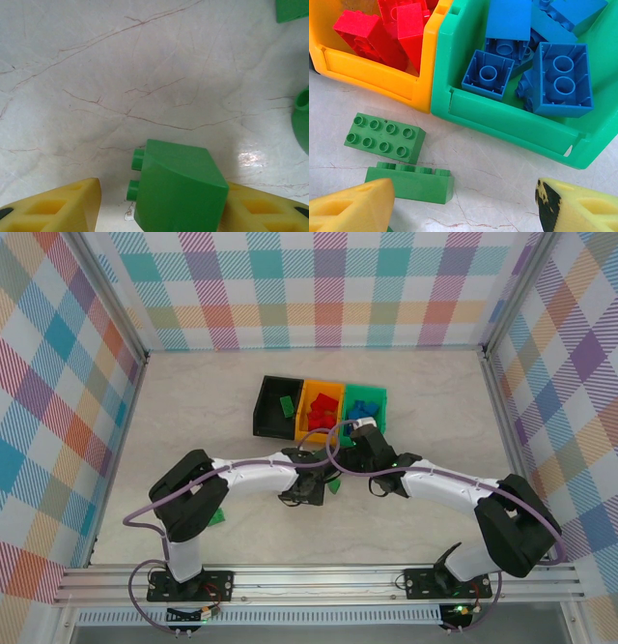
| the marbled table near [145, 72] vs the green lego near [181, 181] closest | green lego |
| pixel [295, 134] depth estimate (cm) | 8.5 |
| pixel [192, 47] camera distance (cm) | 8.0 |
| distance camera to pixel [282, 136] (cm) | 8.7 |
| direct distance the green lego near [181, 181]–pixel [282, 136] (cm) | 5.8 |
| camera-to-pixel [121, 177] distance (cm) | 9.5 |
